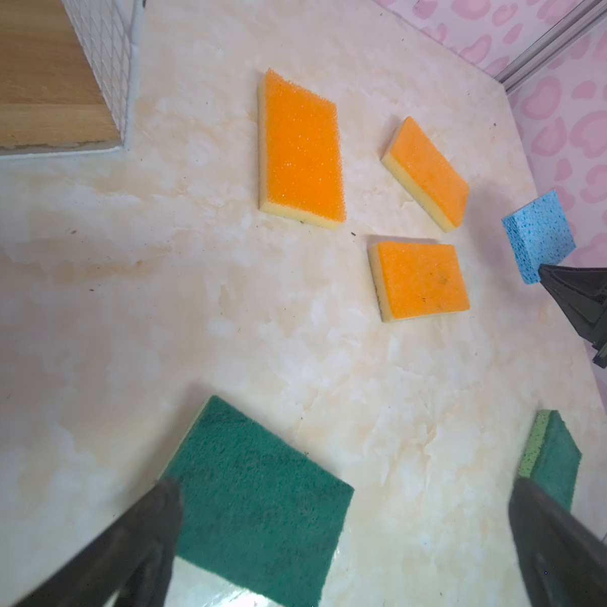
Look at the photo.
<question>If the green sponge located at (265, 507) were moved halfway toward the blue sponge located at (538, 230), would it then be right of the blue sponge located at (538, 230) in the camera's view?
(A) yes (B) no</question>
<answer>B</answer>
<question>From the viewpoint of someone looking back toward the camera, is the close orange sponge located at (414, 161) left of the blue sponge located at (538, 230)?
(A) no (B) yes</question>
<answer>A</answer>
<question>Suppose the close orange sponge located at (414, 161) and the green sponge located at (265, 507) swapped positions. From the camera's view, which side of the green sponge located at (265, 507) would the close orange sponge located at (414, 161) sit on, left or right?
(A) right (B) left</question>
<answer>B</answer>
